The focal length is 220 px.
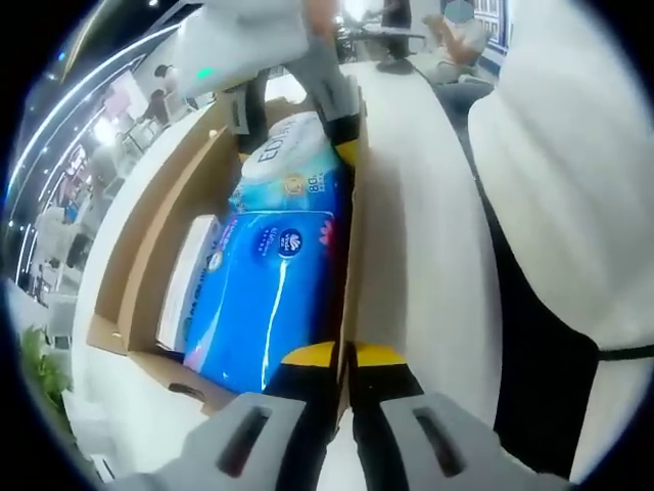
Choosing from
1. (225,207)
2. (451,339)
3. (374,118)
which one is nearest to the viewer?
(451,339)

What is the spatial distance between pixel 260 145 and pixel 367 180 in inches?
4.87

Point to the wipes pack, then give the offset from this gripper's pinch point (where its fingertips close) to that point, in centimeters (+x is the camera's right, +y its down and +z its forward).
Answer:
(291, 153), offset (-3.3, -12.3, 2.6)

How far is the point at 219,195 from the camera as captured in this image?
0.20 meters

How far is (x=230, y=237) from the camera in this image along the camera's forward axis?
0.15 meters

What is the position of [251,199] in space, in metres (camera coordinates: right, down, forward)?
(-0.069, -0.039, 0.160)

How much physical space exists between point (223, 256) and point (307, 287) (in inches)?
2.85

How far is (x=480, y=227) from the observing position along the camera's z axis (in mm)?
185

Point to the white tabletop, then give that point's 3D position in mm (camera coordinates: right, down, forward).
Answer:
[429,235], at (86, -13, 192)

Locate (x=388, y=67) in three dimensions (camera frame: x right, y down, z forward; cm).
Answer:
(14.6, -53.0, 45.1)

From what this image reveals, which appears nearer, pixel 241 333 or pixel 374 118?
pixel 241 333

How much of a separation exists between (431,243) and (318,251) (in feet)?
0.36

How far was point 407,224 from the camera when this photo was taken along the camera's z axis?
202 millimetres

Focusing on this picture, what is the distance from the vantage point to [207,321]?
4.93 inches

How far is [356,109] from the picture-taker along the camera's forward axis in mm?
138

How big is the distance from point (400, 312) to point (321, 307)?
72 mm

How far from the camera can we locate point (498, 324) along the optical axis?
0.14m

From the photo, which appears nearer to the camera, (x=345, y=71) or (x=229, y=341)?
(x=229, y=341)

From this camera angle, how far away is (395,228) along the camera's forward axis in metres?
0.20
